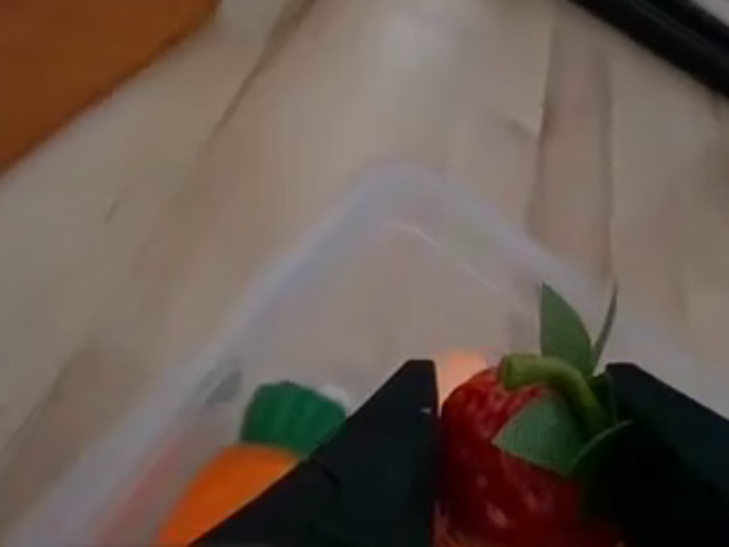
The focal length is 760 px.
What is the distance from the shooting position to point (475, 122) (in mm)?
368

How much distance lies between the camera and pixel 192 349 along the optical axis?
23.8 centimetres

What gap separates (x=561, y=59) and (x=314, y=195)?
0.227 m

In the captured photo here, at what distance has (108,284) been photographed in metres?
0.240

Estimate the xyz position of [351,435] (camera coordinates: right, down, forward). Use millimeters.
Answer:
(-1, 17, 81)

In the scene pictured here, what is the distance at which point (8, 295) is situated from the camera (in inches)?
8.87

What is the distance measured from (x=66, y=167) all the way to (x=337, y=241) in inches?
3.70

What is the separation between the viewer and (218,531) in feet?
0.207

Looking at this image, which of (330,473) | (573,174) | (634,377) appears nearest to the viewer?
(330,473)

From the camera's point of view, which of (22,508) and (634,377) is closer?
(634,377)

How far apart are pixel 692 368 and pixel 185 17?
0.267 metres

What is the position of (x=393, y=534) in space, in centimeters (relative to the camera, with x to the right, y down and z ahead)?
(0.3, 2.2, 6.5)

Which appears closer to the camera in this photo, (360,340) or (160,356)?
(160,356)

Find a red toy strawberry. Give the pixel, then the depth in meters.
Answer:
(524, 478), 0.087 meters

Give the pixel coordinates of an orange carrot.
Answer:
(220,501)

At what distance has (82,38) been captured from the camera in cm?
28.9

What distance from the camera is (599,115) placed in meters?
0.427

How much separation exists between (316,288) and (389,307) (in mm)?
28

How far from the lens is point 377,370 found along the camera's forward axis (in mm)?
260
